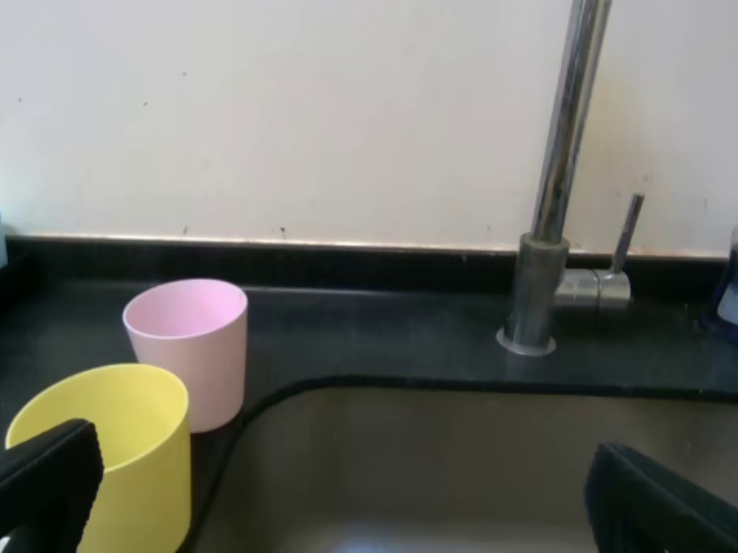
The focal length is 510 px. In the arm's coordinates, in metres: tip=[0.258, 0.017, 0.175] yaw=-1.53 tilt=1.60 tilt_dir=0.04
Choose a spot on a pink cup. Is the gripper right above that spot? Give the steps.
Pink cup: pixel (188, 349)
Going straight down, the gripper lands: below the image
Gap right in the image ≈ -0.096 m
Gap up in the image ≈ 0.169 m
Image right, in the arm's axes = (cos(yaw), sin(yaw)) = (cos(-1.53), sin(-1.53)) = (0.041, -0.999)
Image up, in the arm's axes = (-sin(yaw), cos(yaw)) = (0.999, 0.041)
Move = gap right × image right + gap up × image up = -0.096 × (0.041, -0.999) + 0.169 × (0.999, 0.041) = (0.165, 0.103) m
New position = tip + move = (0.258, 0.017) + (0.165, 0.103) = (0.423, 0.120) m
Length of the move = √(0.165² + 0.103²) = 0.195 m
Lined up (within 0.02 m)? 0.195 ≥ 0.02, so no
